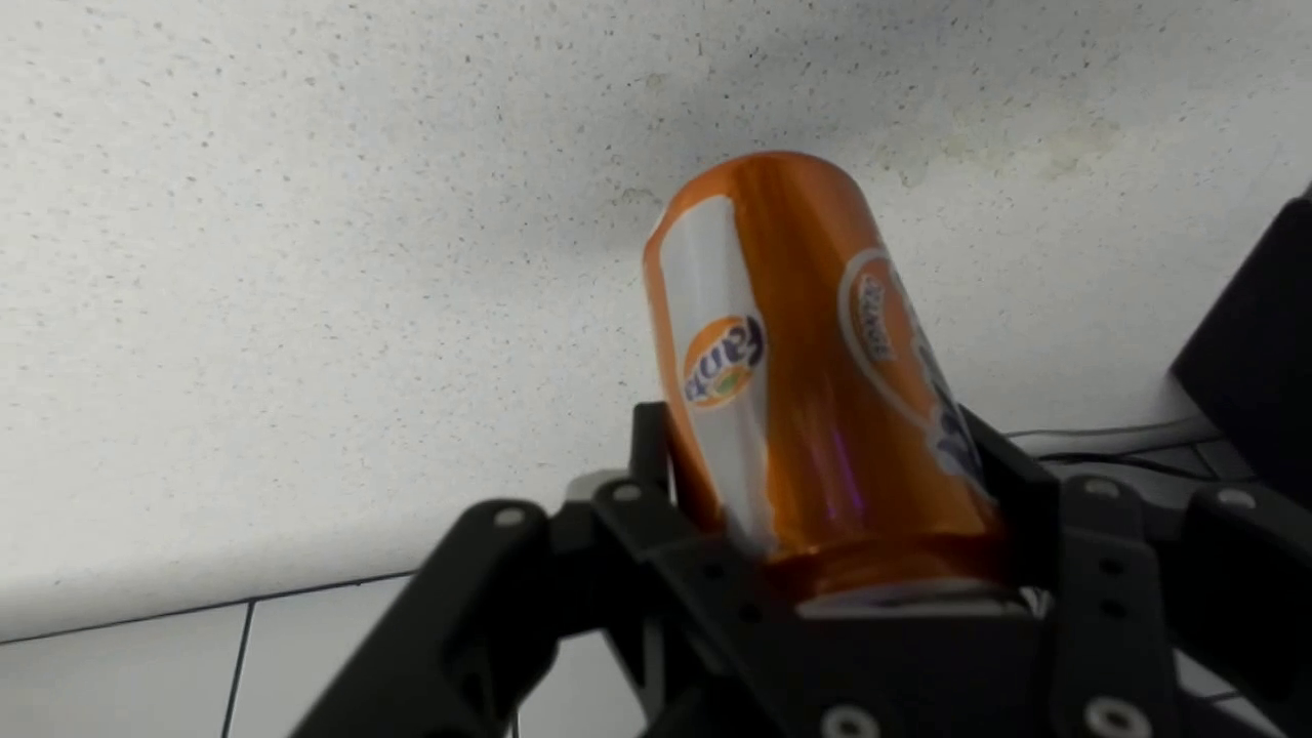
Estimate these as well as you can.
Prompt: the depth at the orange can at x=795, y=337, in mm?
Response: about 140 millimeters

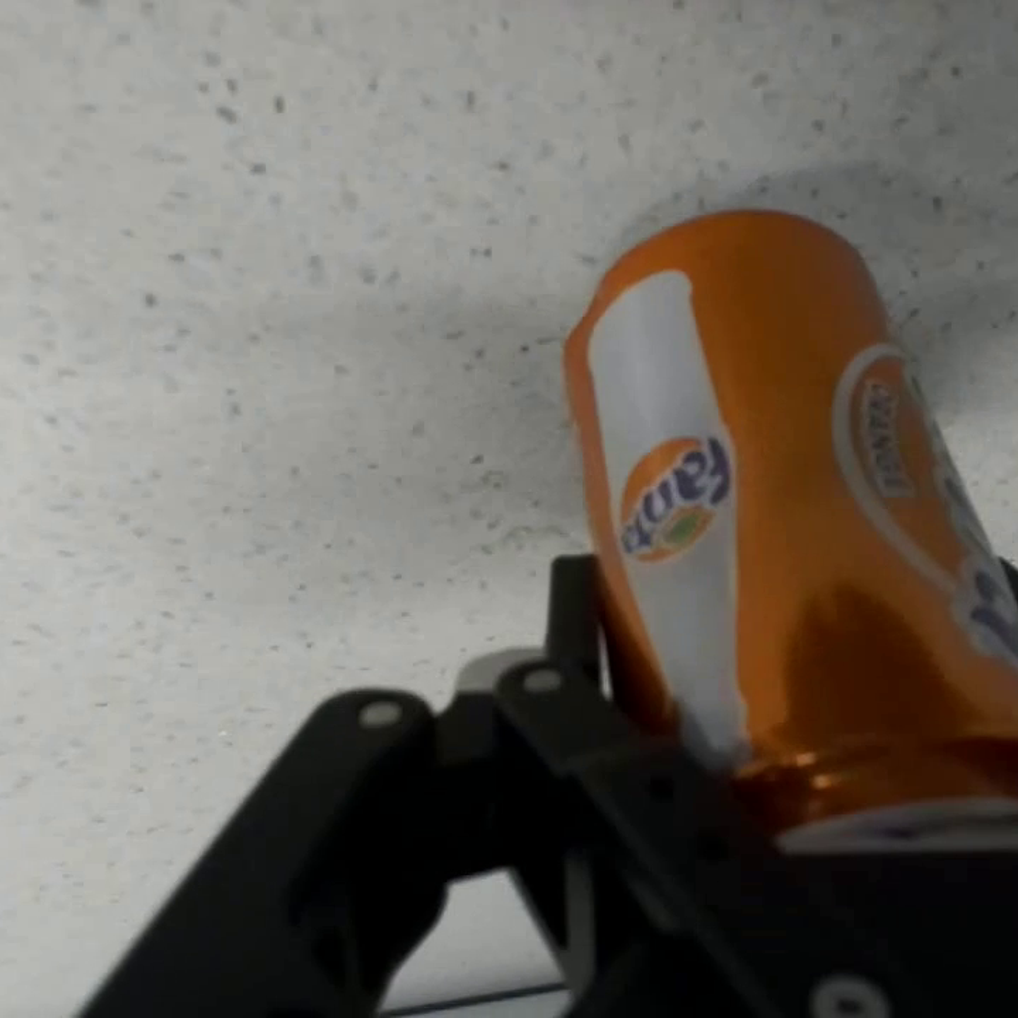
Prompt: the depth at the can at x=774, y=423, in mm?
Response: about 143 millimeters

